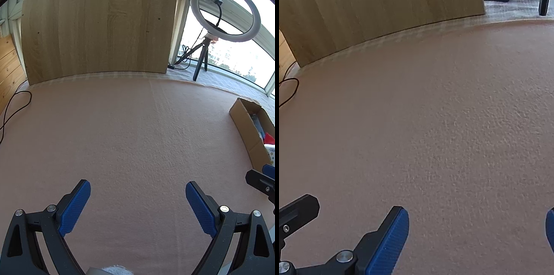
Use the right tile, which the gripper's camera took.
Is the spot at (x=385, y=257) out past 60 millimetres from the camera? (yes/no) Yes.
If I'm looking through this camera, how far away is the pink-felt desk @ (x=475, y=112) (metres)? Approx. 0.271 metres.
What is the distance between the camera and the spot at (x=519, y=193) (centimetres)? Approx. 19.8 centimetres.
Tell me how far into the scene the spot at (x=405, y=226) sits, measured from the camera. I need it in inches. Approx. 4.2 inches.
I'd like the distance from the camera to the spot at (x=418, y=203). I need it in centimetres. Approx. 23.8 centimetres.
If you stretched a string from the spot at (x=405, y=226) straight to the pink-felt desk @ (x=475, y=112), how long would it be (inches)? Approx. 7.7 inches.
